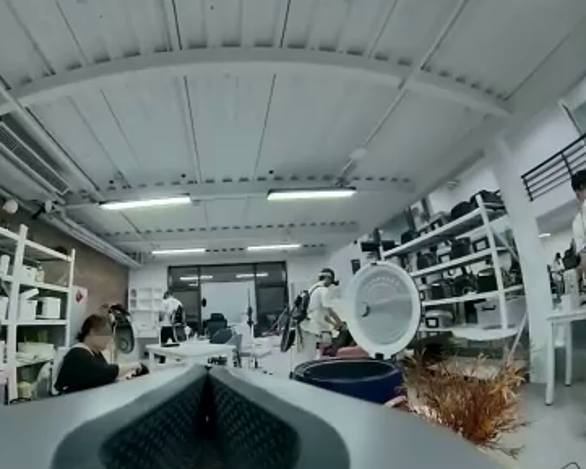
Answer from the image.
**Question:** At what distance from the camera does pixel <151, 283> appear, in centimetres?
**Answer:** around 450.9 cm

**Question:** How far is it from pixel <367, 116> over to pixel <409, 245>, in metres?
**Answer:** around 1.924 m

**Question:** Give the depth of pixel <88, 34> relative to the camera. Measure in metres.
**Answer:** around 0.982 m

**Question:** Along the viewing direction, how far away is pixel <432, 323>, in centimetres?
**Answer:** around 318.4 cm

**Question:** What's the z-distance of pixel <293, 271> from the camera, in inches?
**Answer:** around 201.1 in

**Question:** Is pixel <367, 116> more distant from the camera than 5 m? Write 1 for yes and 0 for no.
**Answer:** 0

